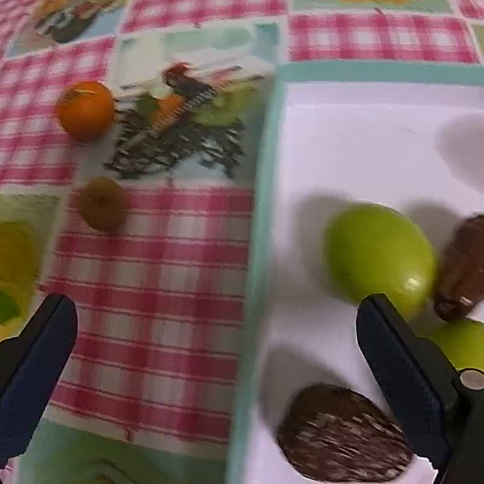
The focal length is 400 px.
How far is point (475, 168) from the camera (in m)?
0.17
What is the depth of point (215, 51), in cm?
24.7
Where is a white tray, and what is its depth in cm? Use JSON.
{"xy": [462, 108], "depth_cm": 18.7}
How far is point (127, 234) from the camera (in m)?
0.20
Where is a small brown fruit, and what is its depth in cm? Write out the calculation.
Location: (102, 203)
Endpoints: (75, 195), (128, 213)
Span in the image = √((128 - 75)² + (213 - 195)²) = 56 px
Actual span ≈ 2.9 cm
Distance from the camera = focal length · actual span / span in the image = 400 · 2.9 / 56 = 20.7 cm
